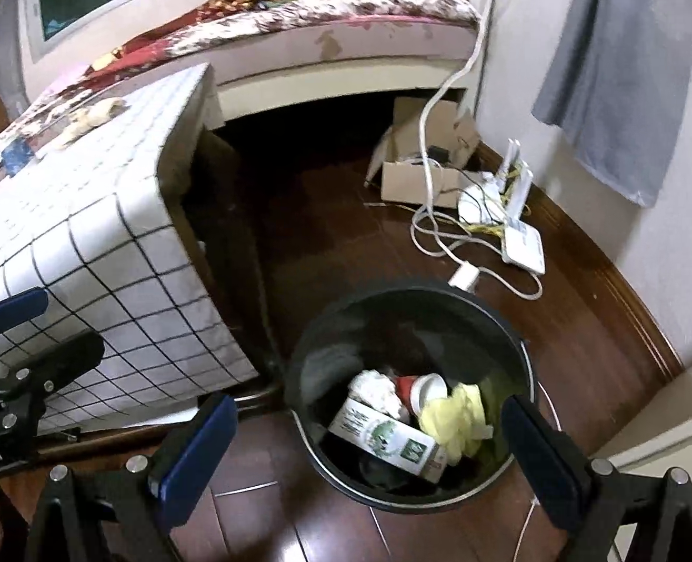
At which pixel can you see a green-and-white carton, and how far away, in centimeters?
(388,437), 35.2 centimeters

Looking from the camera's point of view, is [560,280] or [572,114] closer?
[572,114]

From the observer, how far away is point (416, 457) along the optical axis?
0.327 m

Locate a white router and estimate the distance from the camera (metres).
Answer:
(522, 248), 0.651 metres

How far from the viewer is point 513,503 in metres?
0.366

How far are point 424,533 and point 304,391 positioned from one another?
308mm

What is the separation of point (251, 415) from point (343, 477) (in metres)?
0.319

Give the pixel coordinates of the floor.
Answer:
(311,544)

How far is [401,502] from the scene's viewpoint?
20.7 centimetres

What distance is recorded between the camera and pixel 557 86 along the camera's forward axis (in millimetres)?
409

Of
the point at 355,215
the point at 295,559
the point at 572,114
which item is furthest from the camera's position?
the point at 355,215

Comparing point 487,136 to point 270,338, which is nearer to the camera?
point 270,338

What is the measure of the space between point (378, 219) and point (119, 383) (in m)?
0.667

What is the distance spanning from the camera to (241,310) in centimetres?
52.5

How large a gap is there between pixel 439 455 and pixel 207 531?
0.388m

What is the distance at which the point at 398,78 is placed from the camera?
0.736 meters

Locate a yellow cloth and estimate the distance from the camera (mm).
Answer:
(456,421), 329 mm

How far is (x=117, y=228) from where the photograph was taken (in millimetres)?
175

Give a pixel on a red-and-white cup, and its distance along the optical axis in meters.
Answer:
(422,387), 0.429 meters

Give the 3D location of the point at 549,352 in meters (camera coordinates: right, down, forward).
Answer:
(0.393, 0.135, 0.527)

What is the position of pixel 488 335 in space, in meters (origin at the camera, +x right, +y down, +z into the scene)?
(0.158, 0.060, 0.332)

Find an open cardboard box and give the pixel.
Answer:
(417, 172)

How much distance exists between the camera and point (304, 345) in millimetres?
310
